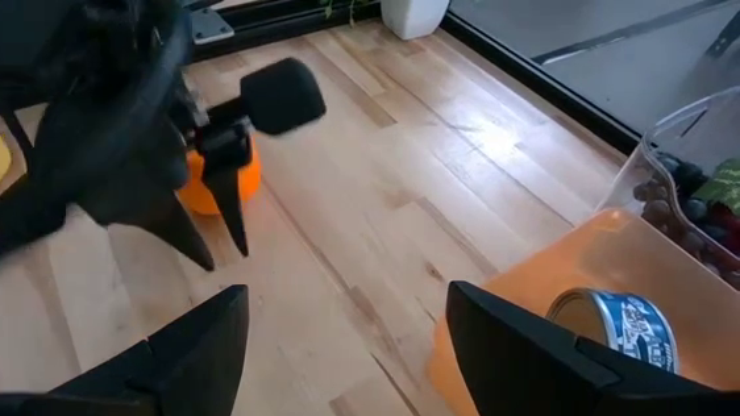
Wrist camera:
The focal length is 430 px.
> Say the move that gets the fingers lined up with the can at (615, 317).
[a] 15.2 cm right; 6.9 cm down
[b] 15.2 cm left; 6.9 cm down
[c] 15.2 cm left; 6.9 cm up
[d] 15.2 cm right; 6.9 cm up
a
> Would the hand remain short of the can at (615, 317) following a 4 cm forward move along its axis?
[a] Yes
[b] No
a
